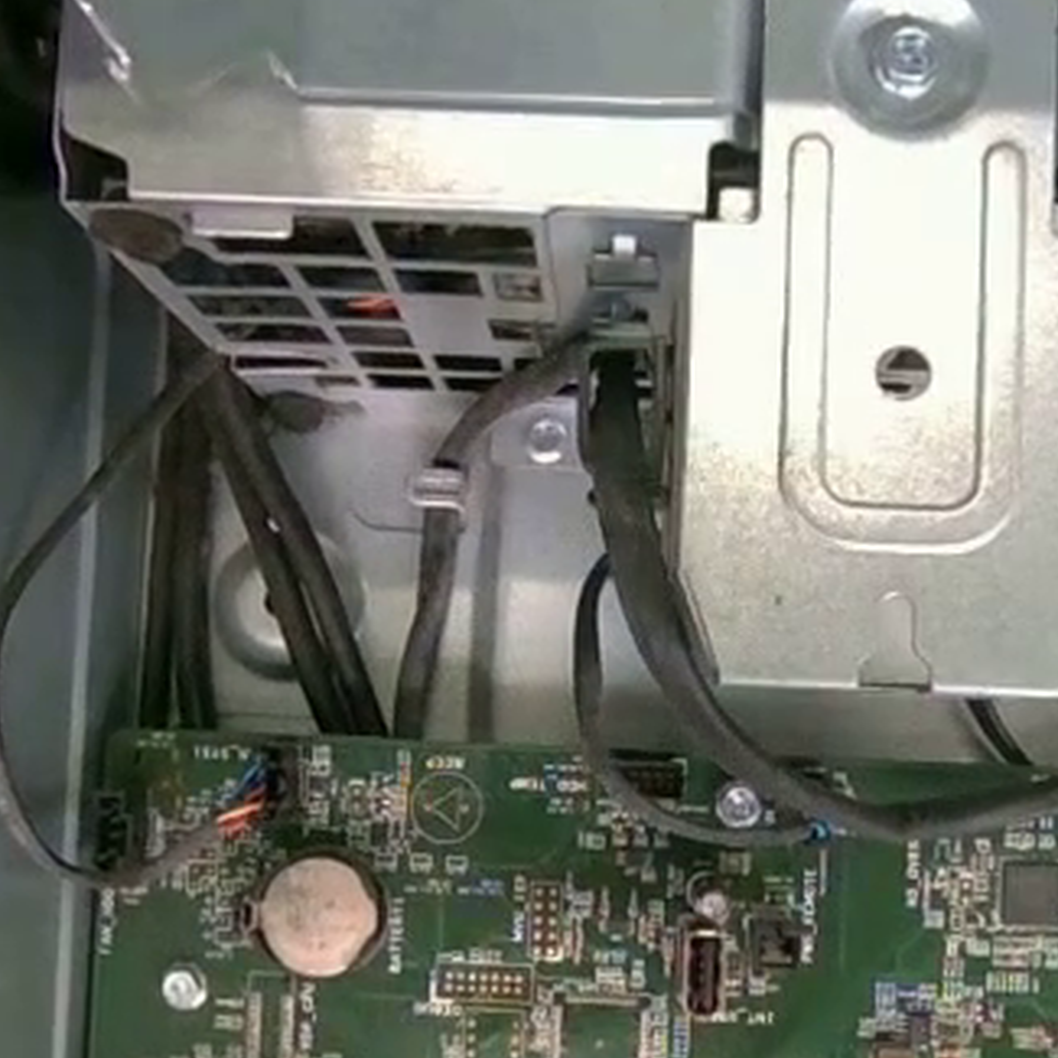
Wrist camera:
Prompt: If objects were handed over in order from the top of the image to the bottom, which of the metal drive cage or the coin battery near (x=310, y=913) would be handed over first?
Options: the coin battery | the metal drive cage
Response: the metal drive cage

Prompt: If the metal drive cage tows the coin battery near (x=310, y=913) behind it, which way is the pair heading in the image, left or right?
Options: left | right
Response: right

Prompt: After turning this image 90 degrees to the left, is the metal drive cage in the bottom or top half?
Options: bottom | top
Response: top

Prompt: Would the camera flash's light be stronger by the time it reached the metal drive cage than at the coin battery near (x=310, y=913)?
Options: no | yes
Response: yes

Prompt: If this photo were rotated 180 degrees, which would then sit nearer the bottom edge, the metal drive cage or the coin battery near (x=310, y=913)?
Options: the metal drive cage | the coin battery
Response: the metal drive cage

Prompt: Were the coin battery near (x=310, y=913) exchanged with an item placed at the very middle of the picture, in which direction, right or left, would the coin battery near (x=310, y=913) be carried?
Options: right | left
Response: right

